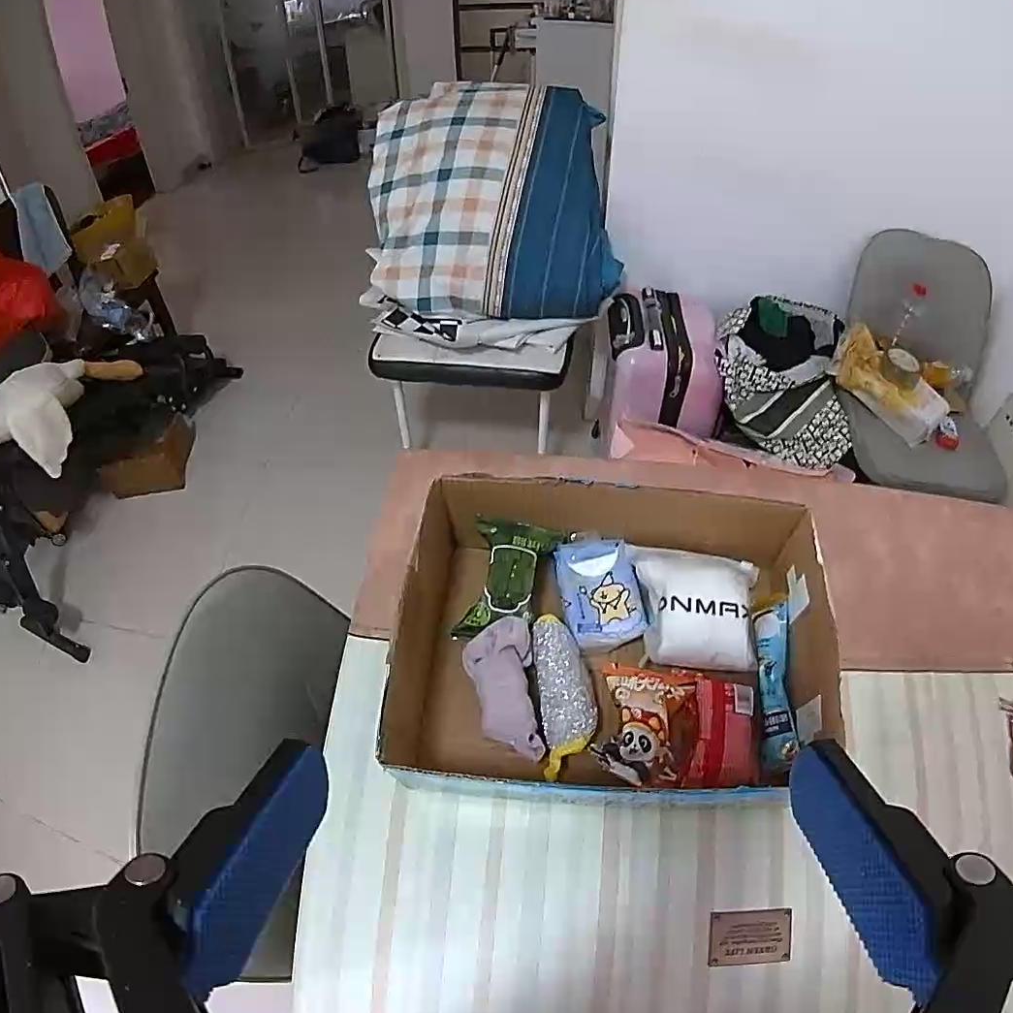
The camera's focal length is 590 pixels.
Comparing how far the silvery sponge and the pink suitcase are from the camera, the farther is the pink suitcase.
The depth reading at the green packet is 51.5 centimetres.
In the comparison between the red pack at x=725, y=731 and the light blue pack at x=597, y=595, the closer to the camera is the red pack.
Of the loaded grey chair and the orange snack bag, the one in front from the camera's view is the orange snack bag.
